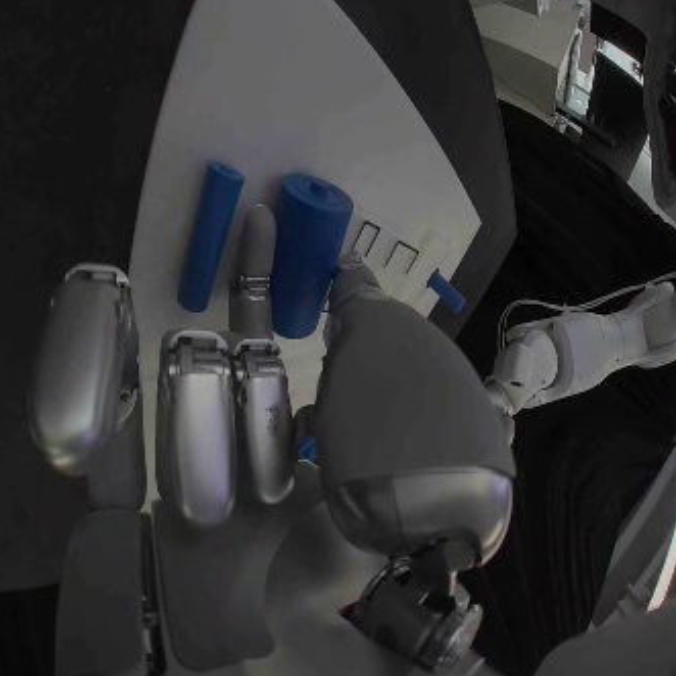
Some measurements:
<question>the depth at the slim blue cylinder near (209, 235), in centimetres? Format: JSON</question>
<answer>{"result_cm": 9.2}</answer>
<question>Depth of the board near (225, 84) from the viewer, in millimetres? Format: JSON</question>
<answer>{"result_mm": 75}</answer>
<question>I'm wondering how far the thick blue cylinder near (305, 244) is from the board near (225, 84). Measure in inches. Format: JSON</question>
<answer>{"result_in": 2.4}</answer>
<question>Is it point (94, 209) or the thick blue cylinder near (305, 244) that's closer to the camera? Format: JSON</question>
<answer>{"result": "point (94, 209)"}</answer>
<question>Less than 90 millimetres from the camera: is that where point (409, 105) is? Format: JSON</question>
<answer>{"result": false}</answer>
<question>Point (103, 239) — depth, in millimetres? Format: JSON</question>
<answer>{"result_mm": 76}</answer>
